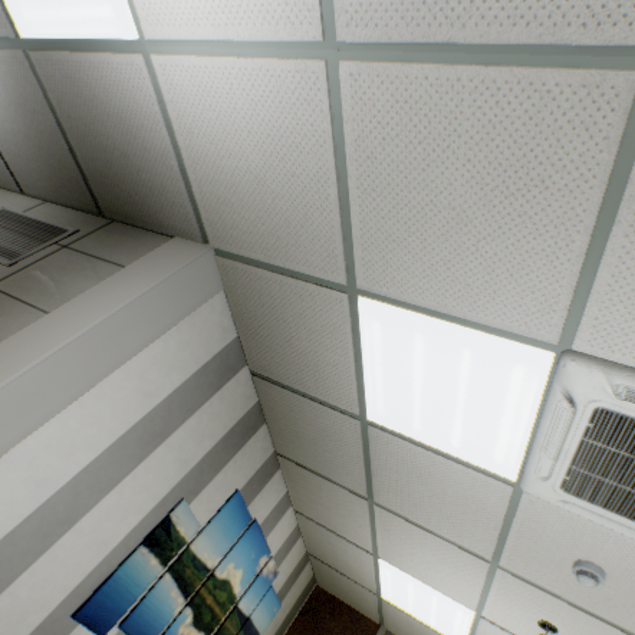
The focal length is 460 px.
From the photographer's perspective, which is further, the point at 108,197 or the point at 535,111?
the point at 108,197

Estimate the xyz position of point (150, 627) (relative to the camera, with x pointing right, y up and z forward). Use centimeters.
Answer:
(-122, -227, 321)

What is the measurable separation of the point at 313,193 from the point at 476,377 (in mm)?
1132

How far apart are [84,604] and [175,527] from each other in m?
0.68

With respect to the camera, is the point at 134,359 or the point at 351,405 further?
the point at 351,405

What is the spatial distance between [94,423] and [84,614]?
126 centimetres

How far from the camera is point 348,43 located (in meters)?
1.68

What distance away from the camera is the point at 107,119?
2.70 metres

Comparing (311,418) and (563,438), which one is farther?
(311,418)

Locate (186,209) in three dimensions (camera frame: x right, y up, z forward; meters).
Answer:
(-0.73, 0.59, 2.74)

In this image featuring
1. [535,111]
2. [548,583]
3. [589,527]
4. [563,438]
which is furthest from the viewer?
[548,583]

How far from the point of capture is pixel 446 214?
70.2 inches

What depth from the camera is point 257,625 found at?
4.64 m

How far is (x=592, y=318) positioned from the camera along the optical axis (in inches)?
64.8

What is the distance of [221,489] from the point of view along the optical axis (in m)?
3.54

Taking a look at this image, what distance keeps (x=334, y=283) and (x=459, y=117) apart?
3.35 feet

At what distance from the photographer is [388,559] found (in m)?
3.97

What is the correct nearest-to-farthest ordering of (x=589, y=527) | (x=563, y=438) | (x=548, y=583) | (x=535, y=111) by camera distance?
(x=535, y=111) → (x=563, y=438) → (x=589, y=527) → (x=548, y=583)

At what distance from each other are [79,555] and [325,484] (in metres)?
1.88

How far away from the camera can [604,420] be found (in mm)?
1777

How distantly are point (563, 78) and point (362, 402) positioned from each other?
6.44ft

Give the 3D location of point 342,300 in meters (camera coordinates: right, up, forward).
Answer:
(0.14, 0.07, 2.39)

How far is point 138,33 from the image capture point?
2231 mm
